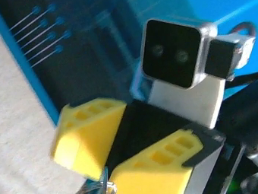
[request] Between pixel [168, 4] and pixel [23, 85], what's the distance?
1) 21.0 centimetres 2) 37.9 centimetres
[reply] 2
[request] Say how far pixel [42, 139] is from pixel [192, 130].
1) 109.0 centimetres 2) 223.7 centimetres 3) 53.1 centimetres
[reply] 3
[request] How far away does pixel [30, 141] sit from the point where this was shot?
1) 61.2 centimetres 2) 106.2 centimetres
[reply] 1
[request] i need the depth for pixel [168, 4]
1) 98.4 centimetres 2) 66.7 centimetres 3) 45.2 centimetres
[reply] 2
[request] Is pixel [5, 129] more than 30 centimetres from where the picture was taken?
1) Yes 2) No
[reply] 1
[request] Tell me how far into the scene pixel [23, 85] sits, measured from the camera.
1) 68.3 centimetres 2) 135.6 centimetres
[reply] 1
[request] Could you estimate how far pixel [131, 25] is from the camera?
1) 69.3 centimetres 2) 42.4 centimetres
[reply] 1
